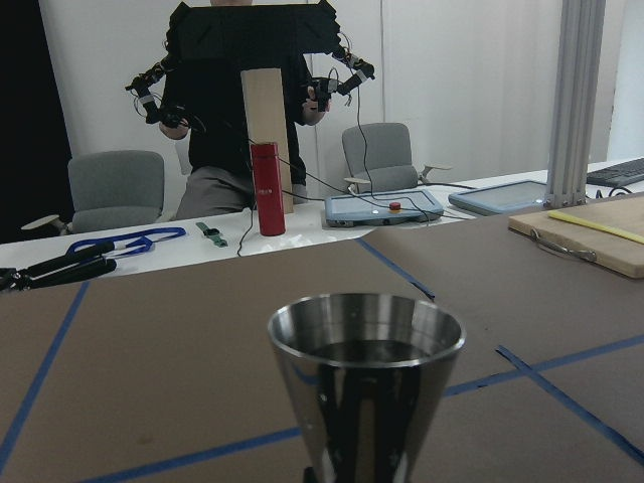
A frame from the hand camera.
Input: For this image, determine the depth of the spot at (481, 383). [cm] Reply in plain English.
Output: The spot at (481, 383) sits 37.9 cm from the camera.
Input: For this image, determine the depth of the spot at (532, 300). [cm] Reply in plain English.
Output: The spot at (532, 300) sits 51.1 cm from the camera.
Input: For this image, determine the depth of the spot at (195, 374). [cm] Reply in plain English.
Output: The spot at (195, 374) sits 42.0 cm from the camera.
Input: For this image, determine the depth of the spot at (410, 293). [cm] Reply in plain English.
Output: The spot at (410, 293) sits 54.8 cm from the camera.
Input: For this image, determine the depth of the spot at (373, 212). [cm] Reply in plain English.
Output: The spot at (373, 212) sits 117.0 cm from the camera.
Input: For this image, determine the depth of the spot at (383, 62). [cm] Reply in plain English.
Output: The spot at (383, 62) sits 263.1 cm from the camera.
